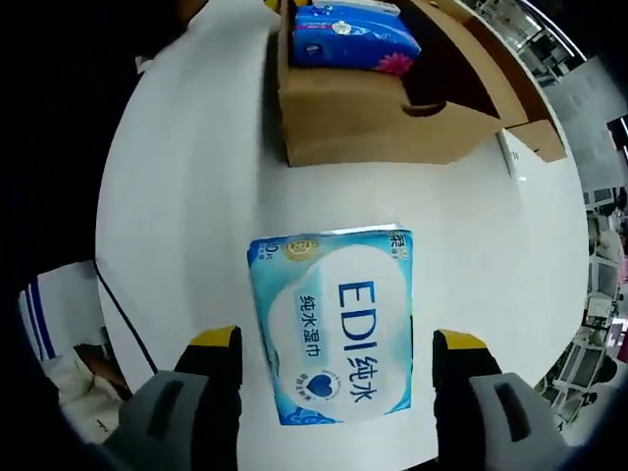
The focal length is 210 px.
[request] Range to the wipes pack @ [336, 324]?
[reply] Depth: 94 mm.
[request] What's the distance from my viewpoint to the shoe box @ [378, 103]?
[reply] That's 86 mm.
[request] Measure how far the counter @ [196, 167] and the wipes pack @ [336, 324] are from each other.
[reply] It comes to 181 mm.
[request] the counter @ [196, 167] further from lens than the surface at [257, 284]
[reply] yes
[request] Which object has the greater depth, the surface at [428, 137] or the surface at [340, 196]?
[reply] I'd go with the surface at [340, 196].
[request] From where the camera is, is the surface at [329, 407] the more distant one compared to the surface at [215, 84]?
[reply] no
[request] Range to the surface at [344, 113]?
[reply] Estimated at 95 mm.
